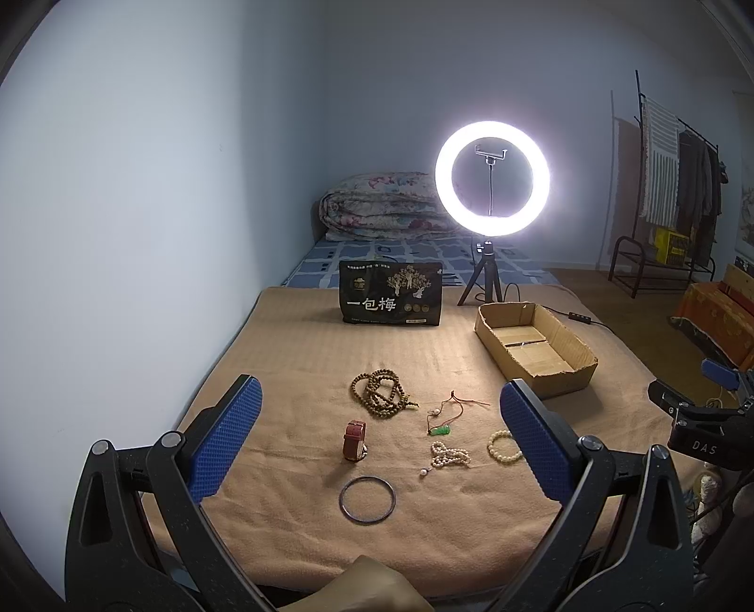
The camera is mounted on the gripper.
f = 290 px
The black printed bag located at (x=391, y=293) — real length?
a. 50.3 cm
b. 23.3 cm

b. 23.3 cm

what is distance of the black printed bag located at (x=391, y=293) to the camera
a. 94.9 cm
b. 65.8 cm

b. 65.8 cm

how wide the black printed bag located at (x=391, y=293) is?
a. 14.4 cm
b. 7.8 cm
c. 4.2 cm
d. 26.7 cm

a. 14.4 cm

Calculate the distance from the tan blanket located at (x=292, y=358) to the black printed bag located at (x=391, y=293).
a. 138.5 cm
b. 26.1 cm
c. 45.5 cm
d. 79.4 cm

b. 26.1 cm

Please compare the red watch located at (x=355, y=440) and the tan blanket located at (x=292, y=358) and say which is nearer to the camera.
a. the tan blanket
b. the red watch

b. the red watch

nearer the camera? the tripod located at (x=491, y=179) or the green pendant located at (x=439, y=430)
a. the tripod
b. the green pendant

b. the green pendant

